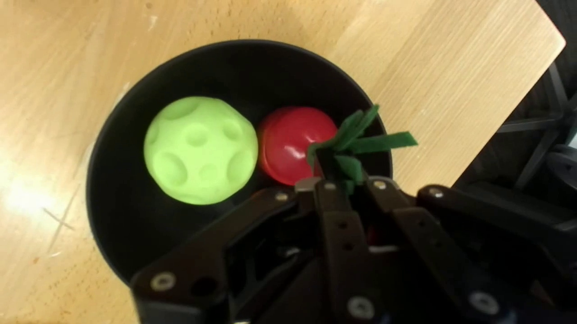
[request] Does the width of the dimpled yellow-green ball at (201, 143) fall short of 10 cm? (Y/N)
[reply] Y
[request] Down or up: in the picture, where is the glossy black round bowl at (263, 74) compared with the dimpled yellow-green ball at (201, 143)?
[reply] up
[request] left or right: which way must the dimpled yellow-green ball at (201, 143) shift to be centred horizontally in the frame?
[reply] right
